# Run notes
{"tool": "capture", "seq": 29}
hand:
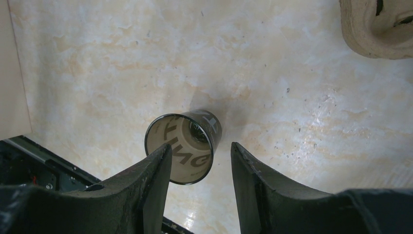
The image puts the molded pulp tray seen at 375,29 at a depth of 19 centimetres.
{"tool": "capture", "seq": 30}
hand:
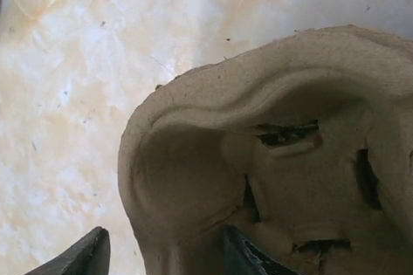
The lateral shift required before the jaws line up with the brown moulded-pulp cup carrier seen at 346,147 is 6 centimetres to the right.
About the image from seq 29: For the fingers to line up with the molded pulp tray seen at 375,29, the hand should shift 16 centimetres to the right.
